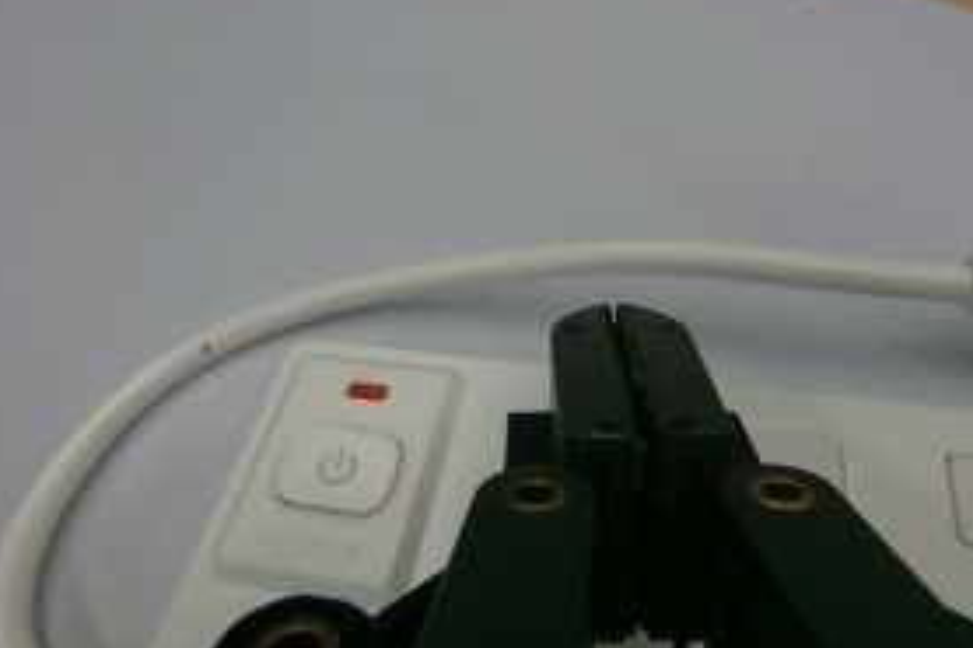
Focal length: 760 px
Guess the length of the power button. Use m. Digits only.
0.017
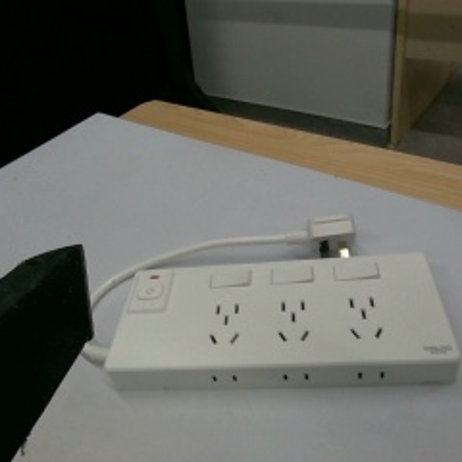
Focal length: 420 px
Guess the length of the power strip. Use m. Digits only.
0.209
